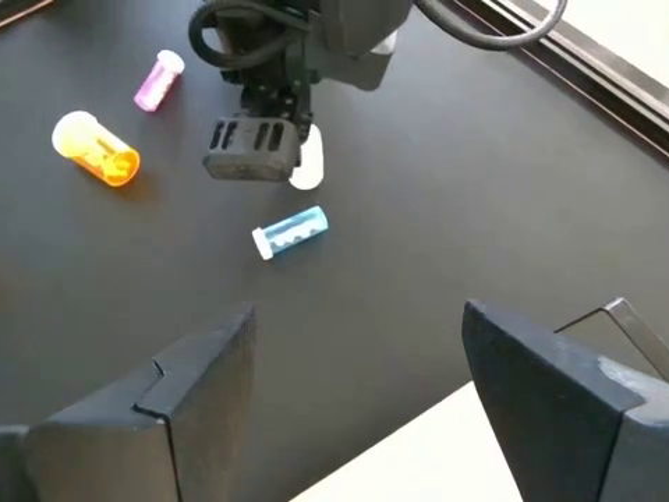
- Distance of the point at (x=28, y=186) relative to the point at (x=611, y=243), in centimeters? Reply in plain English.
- The real-world distance between the point at (x=611, y=243) and the point at (x=28, y=186) is approximately 54.1 cm.
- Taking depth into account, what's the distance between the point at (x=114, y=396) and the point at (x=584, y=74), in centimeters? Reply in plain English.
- The direct distance between the point at (x=114, y=396) and the point at (x=584, y=74) works out to 53.1 cm.
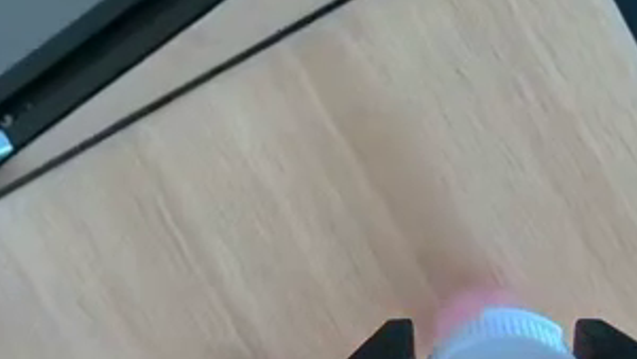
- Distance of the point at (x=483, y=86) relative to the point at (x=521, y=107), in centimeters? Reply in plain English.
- The real-world distance between the point at (x=521, y=107) and the point at (x=483, y=86) is approximately 1.0 cm.
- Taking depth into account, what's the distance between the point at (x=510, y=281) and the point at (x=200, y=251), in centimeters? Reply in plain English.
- The direct distance between the point at (x=510, y=281) and the point at (x=200, y=251) works out to 6.9 cm.
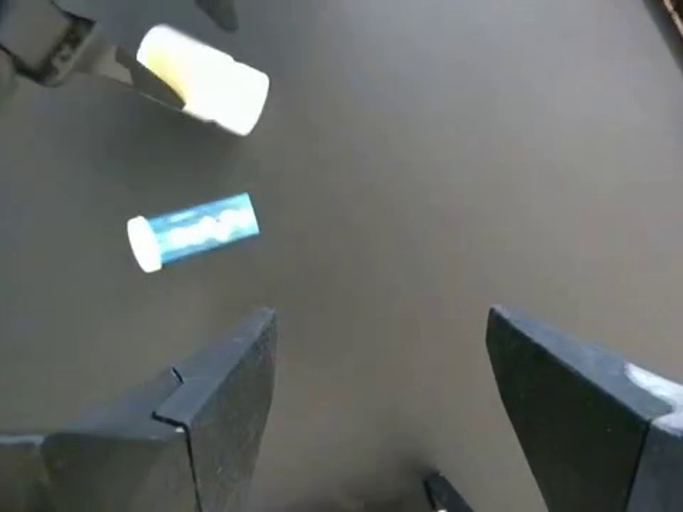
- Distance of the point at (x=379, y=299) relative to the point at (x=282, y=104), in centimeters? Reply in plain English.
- The real-world distance between the point at (x=282, y=104) and the point at (x=379, y=299) is approximately 12.5 cm.
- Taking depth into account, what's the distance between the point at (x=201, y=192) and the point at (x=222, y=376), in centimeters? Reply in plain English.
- The direct distance between the point at (x=201, y=192) and the point at (x=222, y=376) works out to 20.2 cm.
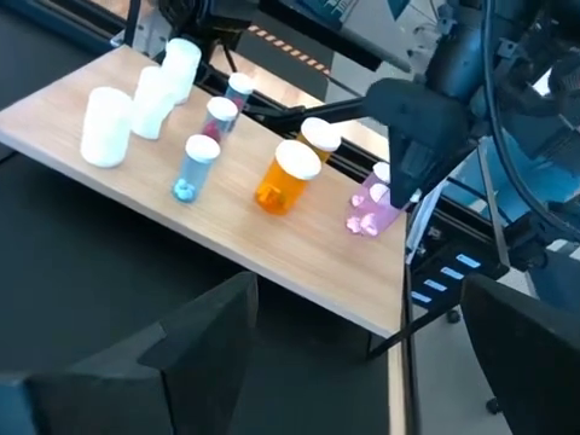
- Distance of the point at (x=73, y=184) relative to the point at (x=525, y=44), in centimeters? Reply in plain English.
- The real-world distance between the point at (x=525, y=44) and the point at (x=73, y=184) is approximately 38.6 cm.
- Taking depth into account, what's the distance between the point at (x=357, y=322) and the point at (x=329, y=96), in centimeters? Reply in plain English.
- The direct distance between the point at (x=357, y=322) and the point at (x=329, y=96) works out to 235.1 cm.
